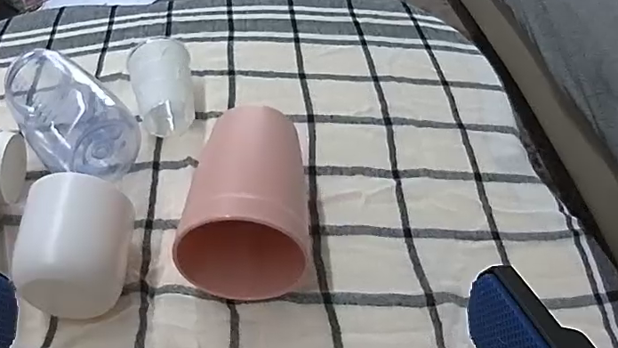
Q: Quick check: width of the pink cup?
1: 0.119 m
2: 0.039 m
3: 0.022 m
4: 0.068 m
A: 4: 0.068 m
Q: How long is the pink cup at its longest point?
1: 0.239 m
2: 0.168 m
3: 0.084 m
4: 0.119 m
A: 4: 0.119 m
